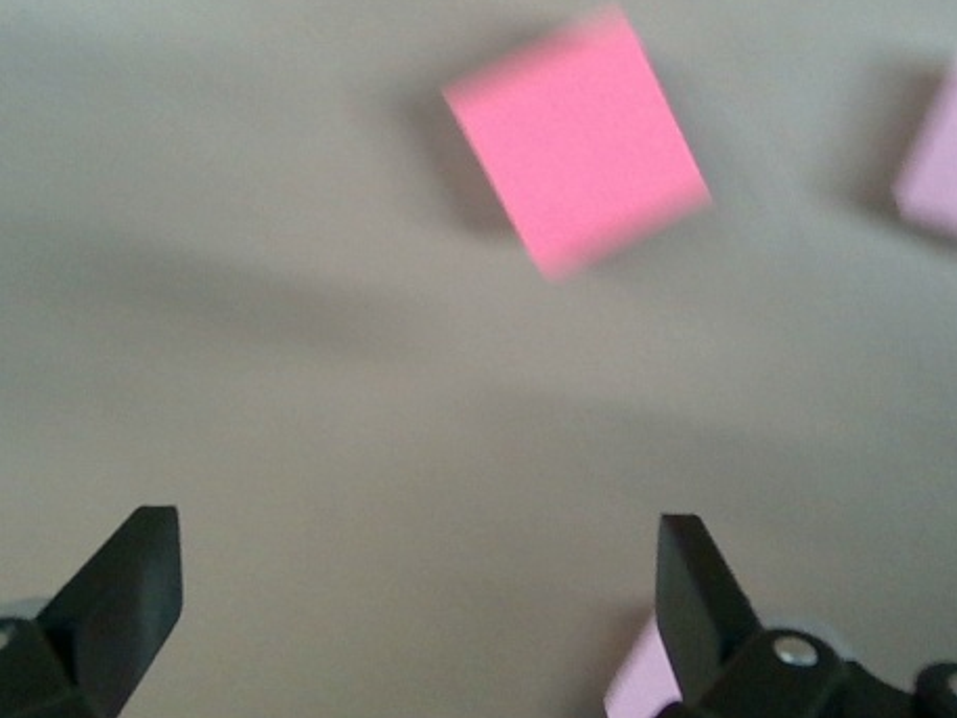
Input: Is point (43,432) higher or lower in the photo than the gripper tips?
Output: higher
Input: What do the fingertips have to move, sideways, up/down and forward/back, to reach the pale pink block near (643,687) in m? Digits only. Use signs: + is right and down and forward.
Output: +0.082, +0.137, +0.162
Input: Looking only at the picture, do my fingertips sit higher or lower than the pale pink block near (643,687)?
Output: higher
